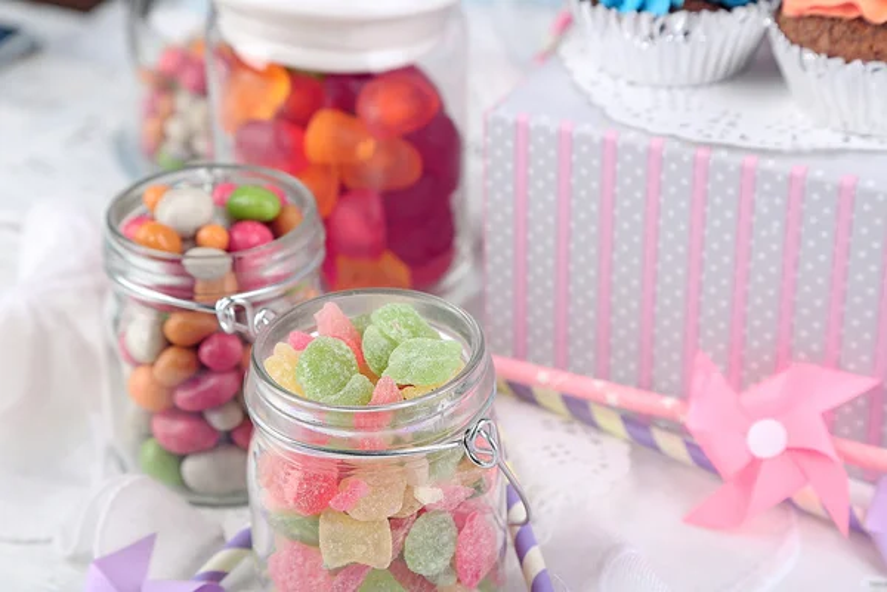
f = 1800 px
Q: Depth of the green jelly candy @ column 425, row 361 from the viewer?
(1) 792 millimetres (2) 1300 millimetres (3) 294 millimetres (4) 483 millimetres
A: 4
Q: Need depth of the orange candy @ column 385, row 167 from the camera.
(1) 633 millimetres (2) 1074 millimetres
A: 1
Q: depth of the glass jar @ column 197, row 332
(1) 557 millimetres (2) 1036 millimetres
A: 1
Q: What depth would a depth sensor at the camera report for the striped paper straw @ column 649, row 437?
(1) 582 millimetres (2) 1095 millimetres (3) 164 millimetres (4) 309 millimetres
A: 1
